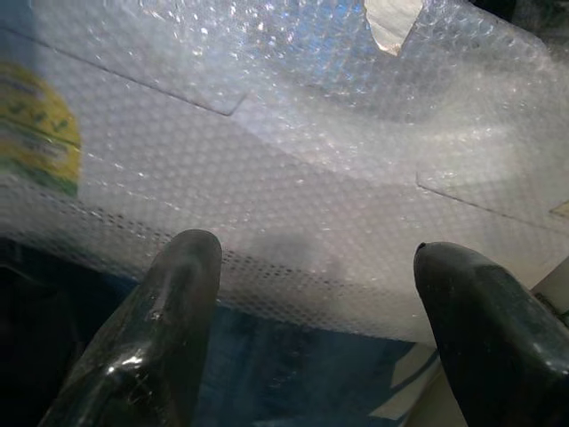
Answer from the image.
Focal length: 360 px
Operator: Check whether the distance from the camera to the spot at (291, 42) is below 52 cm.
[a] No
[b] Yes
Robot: b
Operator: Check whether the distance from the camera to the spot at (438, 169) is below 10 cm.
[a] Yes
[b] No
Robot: b
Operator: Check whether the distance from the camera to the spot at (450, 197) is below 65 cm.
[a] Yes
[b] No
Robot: a
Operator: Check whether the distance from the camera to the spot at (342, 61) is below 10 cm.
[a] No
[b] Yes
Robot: a
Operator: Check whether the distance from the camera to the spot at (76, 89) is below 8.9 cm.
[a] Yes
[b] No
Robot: b
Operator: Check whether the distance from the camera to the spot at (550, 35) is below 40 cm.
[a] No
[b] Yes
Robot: b
